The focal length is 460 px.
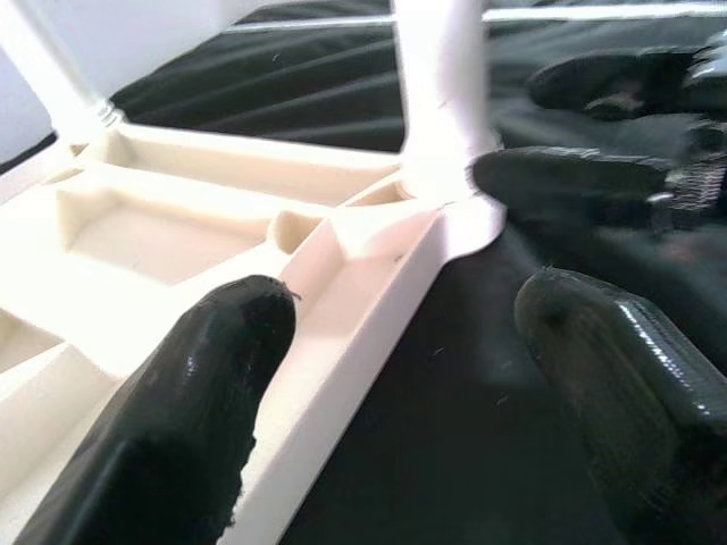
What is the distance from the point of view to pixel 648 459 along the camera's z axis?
0.061 meters

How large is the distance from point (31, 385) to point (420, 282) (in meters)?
0.183

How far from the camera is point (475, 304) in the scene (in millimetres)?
233

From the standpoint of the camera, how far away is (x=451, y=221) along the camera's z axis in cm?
24.2

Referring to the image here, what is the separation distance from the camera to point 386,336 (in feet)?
0.700

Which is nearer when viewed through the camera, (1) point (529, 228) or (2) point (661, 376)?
(2) point (661, 376)

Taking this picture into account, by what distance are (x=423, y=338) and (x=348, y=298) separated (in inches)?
1.72

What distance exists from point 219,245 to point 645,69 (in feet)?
0.812

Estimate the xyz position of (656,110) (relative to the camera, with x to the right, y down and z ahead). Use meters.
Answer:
(0.138, -0.077, 0.215)

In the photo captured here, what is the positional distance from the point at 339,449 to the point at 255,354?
0.447 feet

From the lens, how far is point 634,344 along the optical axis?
6.5 cm

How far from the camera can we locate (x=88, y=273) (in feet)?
0.958

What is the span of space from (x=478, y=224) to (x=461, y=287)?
0.115ft

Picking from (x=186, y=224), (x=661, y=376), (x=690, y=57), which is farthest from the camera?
(x=186, y=224)

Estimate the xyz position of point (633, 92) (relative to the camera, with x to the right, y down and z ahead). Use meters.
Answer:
(0.128, -0.087, 0.217)

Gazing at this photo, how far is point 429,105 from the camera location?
218 millimetres

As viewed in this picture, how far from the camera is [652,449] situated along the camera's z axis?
6.1cm

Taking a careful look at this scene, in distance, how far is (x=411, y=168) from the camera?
0.795 ft

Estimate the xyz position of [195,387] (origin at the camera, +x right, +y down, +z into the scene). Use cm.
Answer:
(-2.3, 1.5, 6.2)

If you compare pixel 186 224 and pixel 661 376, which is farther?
pixel 186 224

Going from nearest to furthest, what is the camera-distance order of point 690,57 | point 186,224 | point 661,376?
point 661,376
point 690,57
point 186,224

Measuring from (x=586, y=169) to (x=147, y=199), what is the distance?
28.8cm

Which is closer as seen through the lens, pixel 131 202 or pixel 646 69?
pixel 646 69
